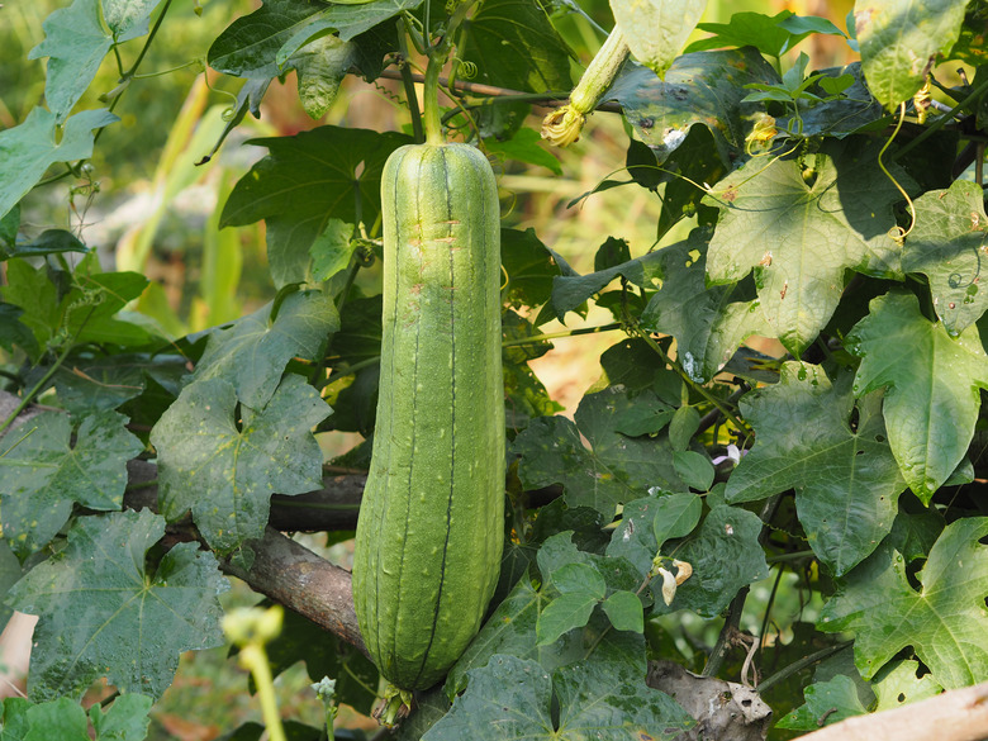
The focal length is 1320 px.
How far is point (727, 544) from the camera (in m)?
0.79
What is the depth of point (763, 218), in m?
0.80
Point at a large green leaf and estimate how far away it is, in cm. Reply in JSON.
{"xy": [117, 608], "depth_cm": 82.9}
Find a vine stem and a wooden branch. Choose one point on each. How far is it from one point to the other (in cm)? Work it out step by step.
Vine stem: at (696, 385), depth ≈ 85.9 cm
Wooden branch: at (303, 584), depth ≈ 88.4 cm
Gap in the image plane ≈ 29.1 cm
Depth gap = 88.4 - 85.9 = 2.5 cm
Distance = √(gap in the image plane² + depth gap²) = √(29.1² + 2.5²) = 29.2 cm
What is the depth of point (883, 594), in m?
0.76
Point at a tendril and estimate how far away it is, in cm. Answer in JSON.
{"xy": [898, 229], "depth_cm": 76.3}
